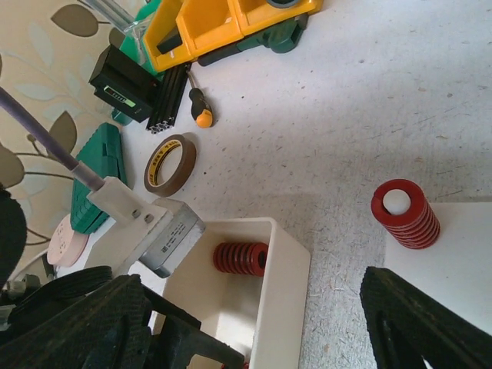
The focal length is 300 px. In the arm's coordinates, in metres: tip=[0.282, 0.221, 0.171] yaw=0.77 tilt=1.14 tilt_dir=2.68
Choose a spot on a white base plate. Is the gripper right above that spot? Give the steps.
White base plate: at (461, 269)
Where the gripper would land: (387, 331)
Gap right in the picture ≈ 0.055 m
Gap up in the picture ≈ 0.033 m
Picture right, in the arm's axes = (cos(yaw), sin(yaw)) = (cos(0.77), sin(0.77)) = (0.718, 0.696)
Picture up, in the arm's axes = (-sin(yaw), cos(yaw)) = (-0.696, 0.718)
Move = gap right × picture right + gap up × picture up = 0.055 × (0.718, 0.696) + 0.033 × (-0.696, 0.718) = (0.017, 0.062) m
New position = tip + move = (0.282, 0.221) + (0.017, 0.062) = (0.299, 0.283) m
Length of the move = √(0.017² + 0.062²) = 0.064 m
Lined up (within 0.02 m)? 0.064 ≥ 0.02, so no
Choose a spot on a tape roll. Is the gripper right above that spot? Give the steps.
Tape roll: at (170, 164)
Where the gripper would land: (387, 331)
Gap right in the picture ≈ -0.268 m
Gap up in the picture ≈ 0.253 m
Picture right, in the arm's axes = (cos(yaw), sin(yaw)) = (cos(0.77), sin(0.77)) = (0.718, 0.696)
Picture up, in the arm's axes = (-sin(yaw), cos(yaw)) = (-0.696, 0.718)
Move = gap right × picture right + gap up × picture up = -0.268 × (0.718, 0.696) + 0.253 × (-0.696, 0.718) = (-0.369, -0.005) m
New position = tip + move = (0.282, 0.221) + (-0.369, -0.005) = (-0.087, 0.216) m
Length of the move = √((-0.369)² + (-0.005)²) = 0.369 m
Lined up (within 0.02 m)? 0.369 ≥ 0.02, so no
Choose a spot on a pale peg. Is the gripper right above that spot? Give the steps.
Pale peg: at (397, 201)
Where the gripper would land: (387, 331)
Gap right in the picture ≈ 0.037 m
Gap up in the picture ≈ 0.060 m
Picture right, in the arm's axes = (cos(yaw), sin(yaw)) = (cos(0.77), sin(0.77)) = (0.718, 0.696)
Picture up, in the arm's axes = (-sin(yaw), cos(yaw)) = (-0.696, 0.718)
Move = gap right × picture right + gap up × picture up = 0.037 × (0.718, 0.696) + 0.060 × (-0.696, 0.718) = (-0.015, 0.069) m
New position = tip + move = (0.282, 0.221) + (-0.015, 0.069) = (0.267, 0.290) m
Length of the move = √((-0.015)² + 0.069²) = 0.071 m
Lined up (within 0.02 m)? 0.071 ≥ 0.02, so no
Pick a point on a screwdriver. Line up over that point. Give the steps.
Screwdriver: at (200, 108)
Where the gripper would land: (387, 331)
Gap right in the picture ≈ -0.183 m
Gap up in the picture ≈ 0.304 m
Picture right, in the arm's axes = (cos(yaw), sin(yaw)) = (cos(0.77), sin(0.77)) = (0.718, 0.696)
Picture up, in the arm's axes = (-sin(yaw), cos(yaw)) = (-0.696, 0.718)
Move = gap right × picture right + gap up × picture up = -0.183 × (0.718, 0.696) + 0.304 × (-0.696, 0.718) = (-0.343, 0.091) m
New position = tip + move = (0.282, 0.221) + (-0.343, 0.091) = (-0.061, 0.312) m
Length of the move = √((-0.343)² + 0.091²) = 0.355 m
Already lined up (within 0.02 m)? 0.355 ≥ 0.02, so no
